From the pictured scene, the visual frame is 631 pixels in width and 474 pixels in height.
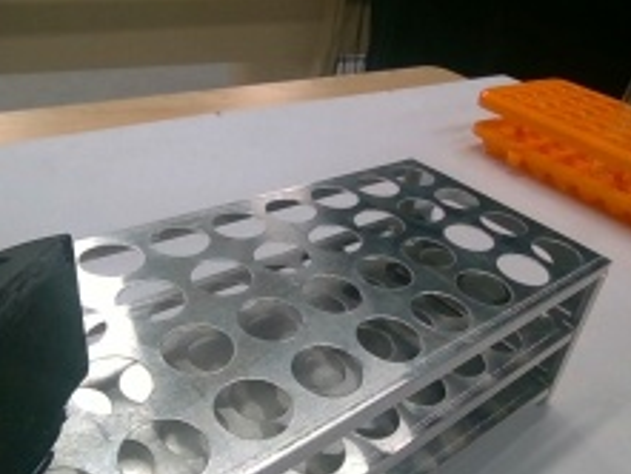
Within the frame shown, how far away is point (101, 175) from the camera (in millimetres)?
387

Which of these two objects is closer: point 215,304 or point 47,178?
point 215,304

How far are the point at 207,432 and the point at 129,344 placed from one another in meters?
0.034

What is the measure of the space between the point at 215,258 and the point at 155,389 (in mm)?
57

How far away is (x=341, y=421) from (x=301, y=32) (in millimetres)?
1883

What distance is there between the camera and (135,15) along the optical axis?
5.232ft

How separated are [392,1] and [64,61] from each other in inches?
32.51

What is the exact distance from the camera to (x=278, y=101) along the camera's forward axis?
0.613 meters

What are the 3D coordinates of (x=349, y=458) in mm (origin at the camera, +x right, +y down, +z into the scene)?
(10, 62, 171)

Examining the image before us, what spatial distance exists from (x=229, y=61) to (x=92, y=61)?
0.400 metres

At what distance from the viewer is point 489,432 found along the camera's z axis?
248 mm

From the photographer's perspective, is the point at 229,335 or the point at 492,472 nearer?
the point at 229,335

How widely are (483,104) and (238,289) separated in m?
0.368

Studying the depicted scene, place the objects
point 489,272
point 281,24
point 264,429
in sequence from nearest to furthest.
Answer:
point 264,429, point 489,272, point 281,24

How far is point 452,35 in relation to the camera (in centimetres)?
153.5

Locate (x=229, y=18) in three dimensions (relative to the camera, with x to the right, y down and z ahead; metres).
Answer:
(-0.241, -0.614, 1.753)

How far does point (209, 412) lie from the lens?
14.3 cm

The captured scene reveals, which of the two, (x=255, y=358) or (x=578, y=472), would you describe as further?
(x=578, y=472)

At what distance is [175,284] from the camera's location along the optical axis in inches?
7.10

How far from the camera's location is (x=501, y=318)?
0.191 m

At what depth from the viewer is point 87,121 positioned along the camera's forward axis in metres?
0.503

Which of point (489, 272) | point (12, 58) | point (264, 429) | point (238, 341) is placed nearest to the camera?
point (264, 429)

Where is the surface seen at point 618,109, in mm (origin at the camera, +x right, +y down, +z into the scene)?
(247, -104, 503)
